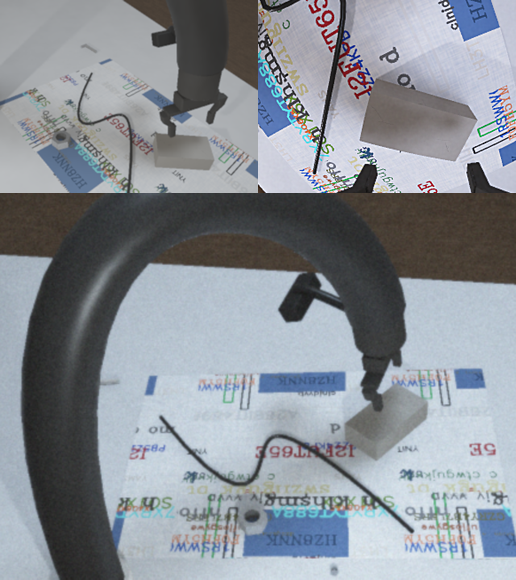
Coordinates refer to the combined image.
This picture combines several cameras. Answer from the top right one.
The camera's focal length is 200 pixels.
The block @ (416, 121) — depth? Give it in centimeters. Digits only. 18.3
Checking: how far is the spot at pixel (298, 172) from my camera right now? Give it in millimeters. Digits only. 276
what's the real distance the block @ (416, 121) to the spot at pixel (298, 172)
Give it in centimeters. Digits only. 21.5
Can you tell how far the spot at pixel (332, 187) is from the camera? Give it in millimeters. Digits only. 282
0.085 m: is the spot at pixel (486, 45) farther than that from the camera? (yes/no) Yes
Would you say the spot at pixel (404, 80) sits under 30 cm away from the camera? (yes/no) Yes
